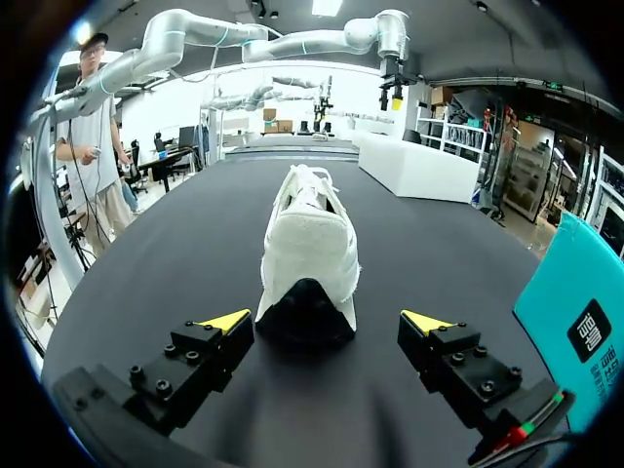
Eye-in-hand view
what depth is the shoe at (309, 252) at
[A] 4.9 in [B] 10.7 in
A
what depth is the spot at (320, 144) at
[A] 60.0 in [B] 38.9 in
A
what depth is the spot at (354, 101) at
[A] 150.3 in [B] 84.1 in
A
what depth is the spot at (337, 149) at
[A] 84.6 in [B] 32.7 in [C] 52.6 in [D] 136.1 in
C
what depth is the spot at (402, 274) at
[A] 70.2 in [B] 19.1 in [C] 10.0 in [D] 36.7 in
C
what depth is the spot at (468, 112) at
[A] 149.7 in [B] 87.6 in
B
